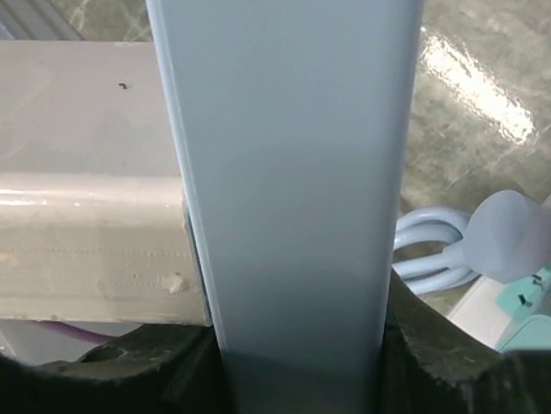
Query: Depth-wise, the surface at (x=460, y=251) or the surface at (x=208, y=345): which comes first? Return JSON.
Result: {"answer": "surface at (x=208, y=345)"}
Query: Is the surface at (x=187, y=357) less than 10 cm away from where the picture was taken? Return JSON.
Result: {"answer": true}
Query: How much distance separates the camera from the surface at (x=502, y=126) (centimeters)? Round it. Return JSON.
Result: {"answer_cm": 24}
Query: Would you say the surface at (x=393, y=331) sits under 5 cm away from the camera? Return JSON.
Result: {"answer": false}
